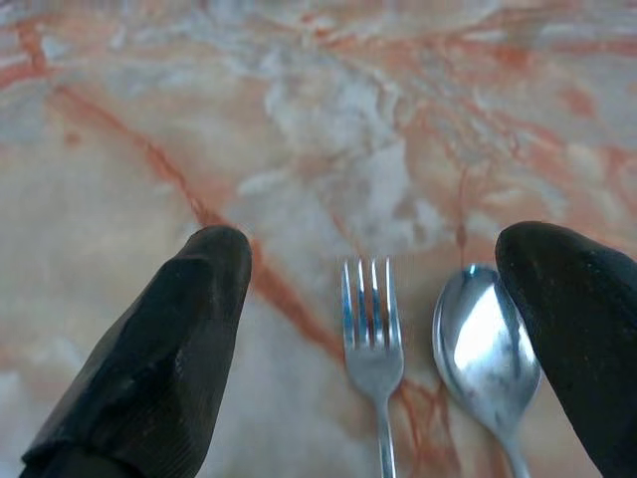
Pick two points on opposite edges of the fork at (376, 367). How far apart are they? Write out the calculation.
Physical span ≈ 2.2 cm
Edge pixels: (348, 371), (403, 365)
Apparent span = sqrt((403 - 348)^2 + (371 - 365)^2) = 55 px
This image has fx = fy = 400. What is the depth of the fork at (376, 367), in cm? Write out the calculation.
Depth = focal length * physical span / apparent span = 400 * 2.2 / 55 = 16.0 cm
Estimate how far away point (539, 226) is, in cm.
9.3
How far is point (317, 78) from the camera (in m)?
0.268
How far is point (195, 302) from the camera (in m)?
0.067
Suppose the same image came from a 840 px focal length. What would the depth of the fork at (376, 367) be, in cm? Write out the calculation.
Depth = focal length * physical span / apparent span = 840 * 2.2 / 55 = 33.6 cm
